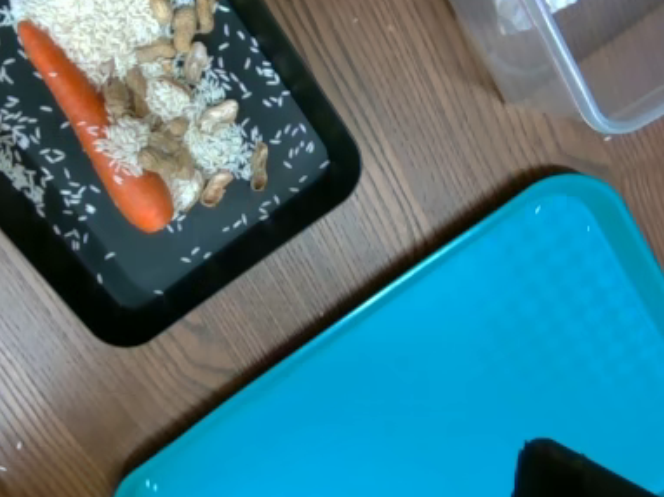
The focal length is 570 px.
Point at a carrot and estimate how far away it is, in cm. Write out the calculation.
Location: (139, 195)
Opposite edges: (17, 29), (164, 225)
Apparent size = √((164 - 17)² + (225 - 29)²) = 245 px
True size ≈ 13.5 cm
Distance = focal length · true size / apparent size = 570 · 13.5 / 245 = 31.4 cm
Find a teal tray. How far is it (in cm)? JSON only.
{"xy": [527, 343], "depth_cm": 39.9}
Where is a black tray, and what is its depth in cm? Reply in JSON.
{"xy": [129, 292], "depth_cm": 36.6}
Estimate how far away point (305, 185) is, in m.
0.355
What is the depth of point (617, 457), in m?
0.432
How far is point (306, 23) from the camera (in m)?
0.332
